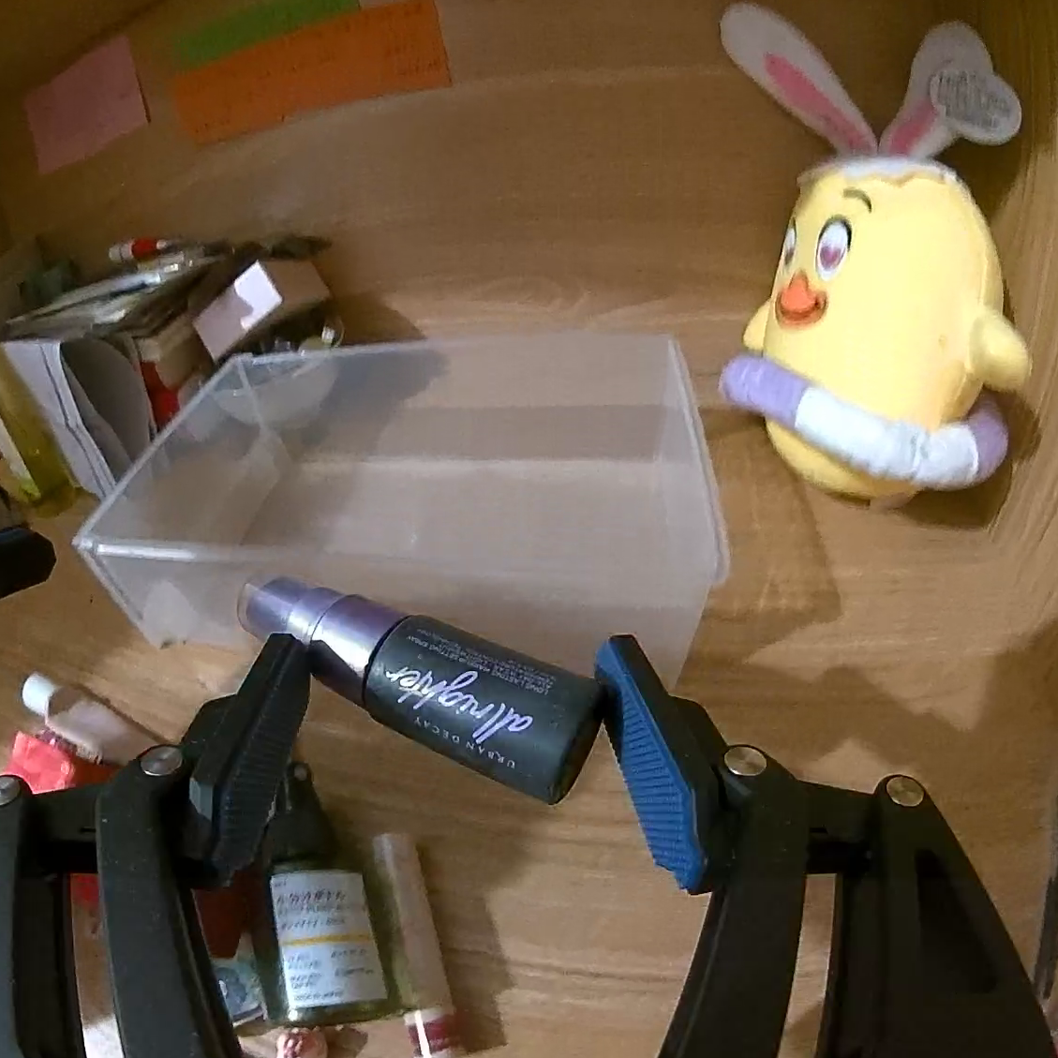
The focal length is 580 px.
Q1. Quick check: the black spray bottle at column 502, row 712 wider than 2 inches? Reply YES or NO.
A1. NO

